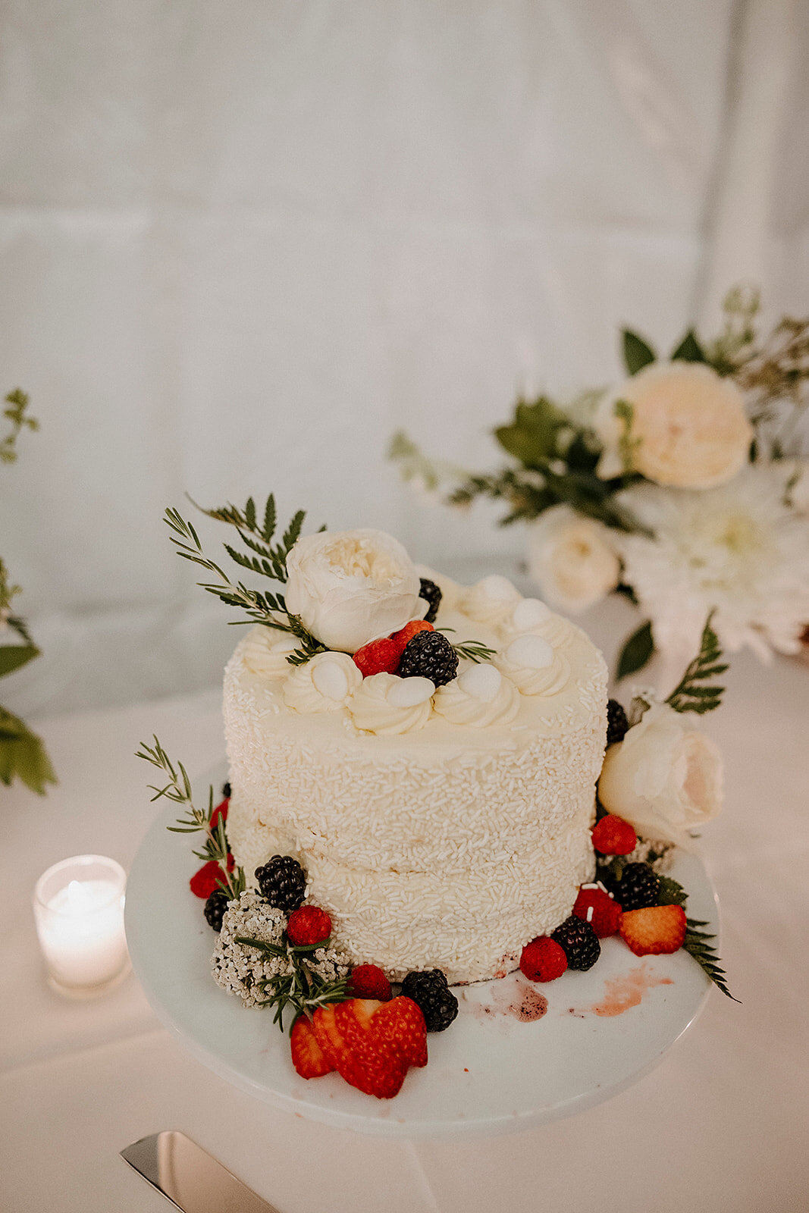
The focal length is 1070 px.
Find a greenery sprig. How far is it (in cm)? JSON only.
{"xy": [194, 816], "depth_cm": 49.8}
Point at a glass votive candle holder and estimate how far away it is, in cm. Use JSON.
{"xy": [83, 925], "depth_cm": 52.3}
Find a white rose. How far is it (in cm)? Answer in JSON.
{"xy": [675, 427], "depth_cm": 61.1}
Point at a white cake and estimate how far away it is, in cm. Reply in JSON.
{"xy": [424, 785], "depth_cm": 43.8}
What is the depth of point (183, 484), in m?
0.773
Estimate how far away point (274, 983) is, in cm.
44.8
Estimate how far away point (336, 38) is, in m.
0.711
